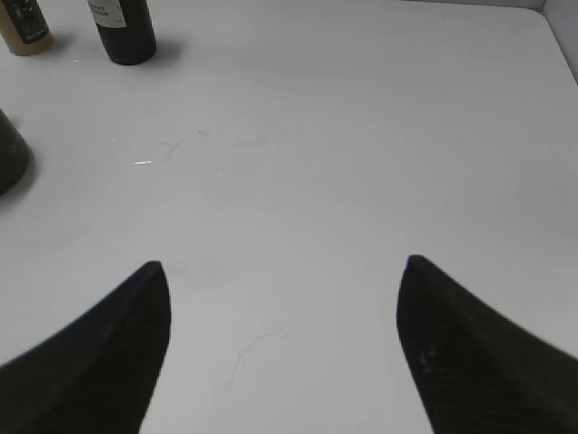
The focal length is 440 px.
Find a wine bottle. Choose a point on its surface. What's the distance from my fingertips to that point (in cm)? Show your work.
Where the fingertips would meet: pixel (286, 293), depth ≈ 12.1 cm
Wine bottle: pixel (122, 31), depth ≈ 48.6 cm
Forward = object depth - fingertip depth = 48.6 - 12.1 = 36.5 cm
Right of the fingertips ≈ -18.2 cm
Down from the fingertips ≈ -21.0 cm
Straight-line distance = √(forward² + right² + down²) = √(36.5² + (-18.2)² + (-21.0)²) = 45.9 cm
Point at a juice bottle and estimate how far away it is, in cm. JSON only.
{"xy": [23, 27], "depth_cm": 50.6}
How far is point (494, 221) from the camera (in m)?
0.385
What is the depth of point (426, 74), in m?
0.513
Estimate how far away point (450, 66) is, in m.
0.523
